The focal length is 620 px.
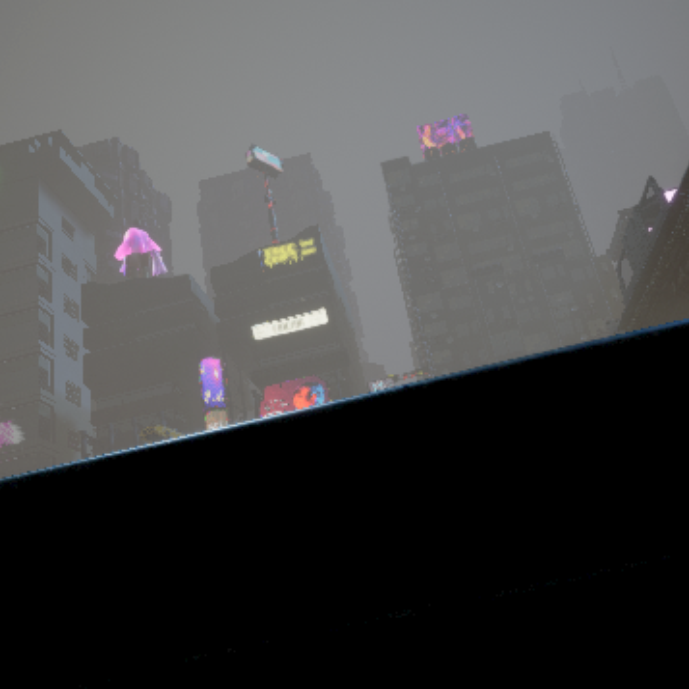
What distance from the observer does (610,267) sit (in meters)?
59.3

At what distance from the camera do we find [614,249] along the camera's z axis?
5063 cm

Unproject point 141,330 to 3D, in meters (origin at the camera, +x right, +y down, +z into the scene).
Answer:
(-20.54, -0.89, 67.25)

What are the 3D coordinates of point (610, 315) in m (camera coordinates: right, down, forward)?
(25.04, -2.56, 56.74)

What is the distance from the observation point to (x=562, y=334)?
55.8 metres

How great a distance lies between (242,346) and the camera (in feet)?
213

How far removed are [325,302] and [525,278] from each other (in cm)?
1985

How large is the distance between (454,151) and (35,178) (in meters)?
52.4

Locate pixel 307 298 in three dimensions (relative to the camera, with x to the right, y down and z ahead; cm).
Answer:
(-337, -433, 6562)

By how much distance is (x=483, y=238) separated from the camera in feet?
211

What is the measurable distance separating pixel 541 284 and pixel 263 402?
2827 centimetres

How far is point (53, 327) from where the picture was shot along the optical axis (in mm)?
78034

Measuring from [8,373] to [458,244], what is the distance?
5206 centimetres

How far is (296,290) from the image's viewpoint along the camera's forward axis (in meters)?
65.0

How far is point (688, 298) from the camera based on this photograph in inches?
1229

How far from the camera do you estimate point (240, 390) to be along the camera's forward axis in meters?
66.3

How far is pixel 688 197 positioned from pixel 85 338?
58.1 m

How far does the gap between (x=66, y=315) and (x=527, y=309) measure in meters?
56.4
